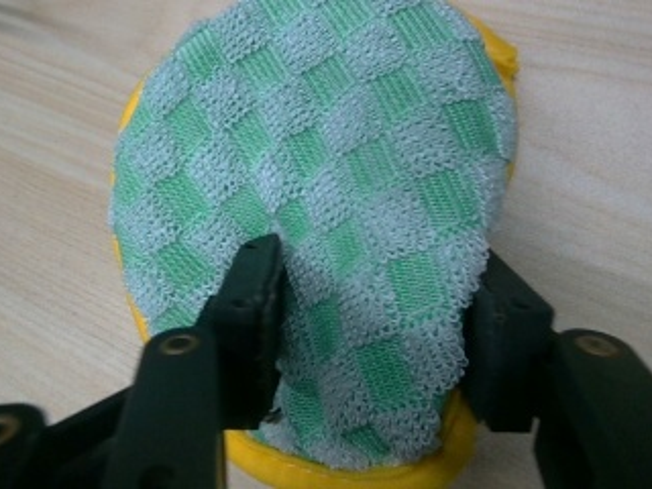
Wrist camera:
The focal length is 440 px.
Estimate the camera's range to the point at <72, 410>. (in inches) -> Approximately 5.5 in.
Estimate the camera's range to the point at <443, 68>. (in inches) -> Approximately 3.6 in.
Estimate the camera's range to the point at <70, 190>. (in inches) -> Approximately 6.0 in.
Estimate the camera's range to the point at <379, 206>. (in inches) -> Approximately 3.4 in.
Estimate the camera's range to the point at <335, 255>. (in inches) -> Approximately 3.1 in.
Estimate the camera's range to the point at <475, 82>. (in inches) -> Approximately 3.5 in.
